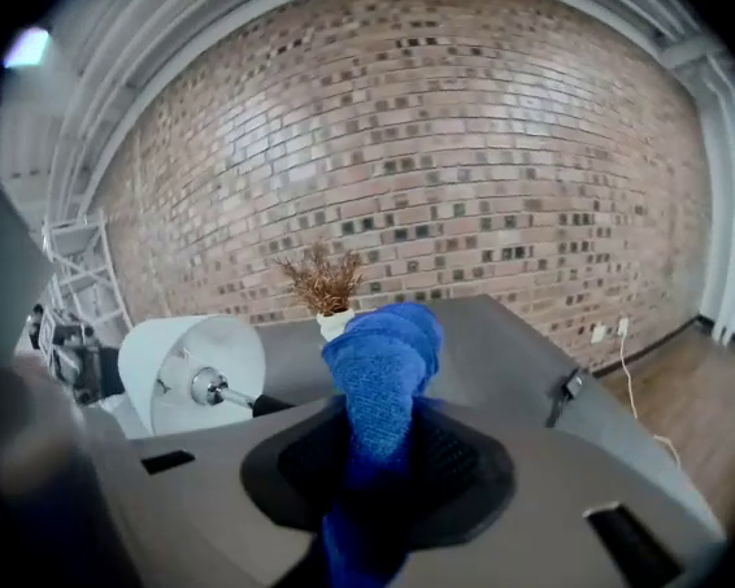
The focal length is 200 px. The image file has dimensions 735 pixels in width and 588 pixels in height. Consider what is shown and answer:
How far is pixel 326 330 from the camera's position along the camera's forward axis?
1.660ft

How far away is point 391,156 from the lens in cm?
61.1

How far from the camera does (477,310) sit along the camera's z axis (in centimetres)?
51.9

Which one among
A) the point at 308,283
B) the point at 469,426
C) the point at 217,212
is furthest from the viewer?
the point at 217,212

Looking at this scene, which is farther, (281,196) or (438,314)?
(281,196)

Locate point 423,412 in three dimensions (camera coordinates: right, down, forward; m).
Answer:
(0.027, 0.057, 0.083)

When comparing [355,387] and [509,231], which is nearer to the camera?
[355,387]

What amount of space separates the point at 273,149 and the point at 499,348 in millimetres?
1006

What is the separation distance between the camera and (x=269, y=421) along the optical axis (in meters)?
0.066

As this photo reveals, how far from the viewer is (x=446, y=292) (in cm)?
73.7

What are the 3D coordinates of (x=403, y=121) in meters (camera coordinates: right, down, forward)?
(0.121, -0.616, 0.561)

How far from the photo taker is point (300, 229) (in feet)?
2.445

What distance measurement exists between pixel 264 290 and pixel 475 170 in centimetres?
100.4

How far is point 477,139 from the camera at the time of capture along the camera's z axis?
0.538 metres

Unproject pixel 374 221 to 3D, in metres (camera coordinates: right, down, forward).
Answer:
(0.025, -0.268, 0.695)

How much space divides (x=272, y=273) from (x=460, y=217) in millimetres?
803

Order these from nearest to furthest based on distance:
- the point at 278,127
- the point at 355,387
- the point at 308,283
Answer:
the point at 355,387, the point at 308,283, the point at 278,127

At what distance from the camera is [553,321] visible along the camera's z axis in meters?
0.689

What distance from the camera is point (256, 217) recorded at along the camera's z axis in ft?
2.483

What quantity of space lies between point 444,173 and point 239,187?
2.767 feet

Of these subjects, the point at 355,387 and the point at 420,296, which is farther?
the point at 420,296

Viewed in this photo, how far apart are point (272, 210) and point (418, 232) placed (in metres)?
0.596

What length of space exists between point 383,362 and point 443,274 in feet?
2.266
